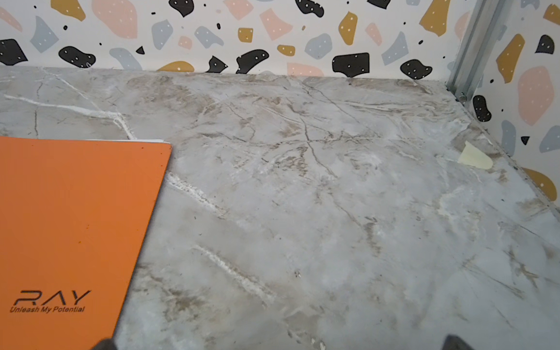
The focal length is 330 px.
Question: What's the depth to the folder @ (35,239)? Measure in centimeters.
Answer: About 23.0 cm.

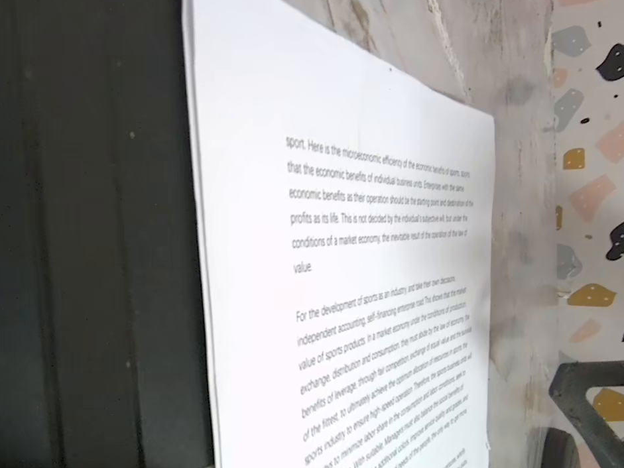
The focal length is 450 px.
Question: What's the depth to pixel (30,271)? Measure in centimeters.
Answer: About 6.4 cm.

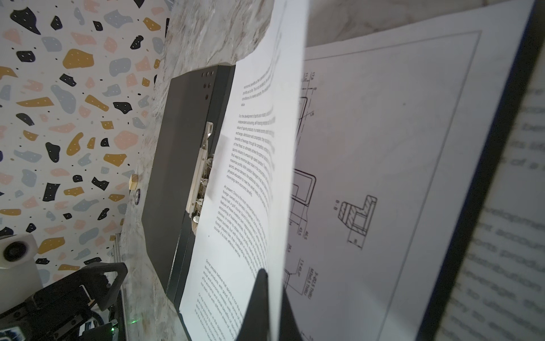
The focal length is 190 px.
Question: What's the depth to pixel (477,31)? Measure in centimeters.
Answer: About 8.4 cm.

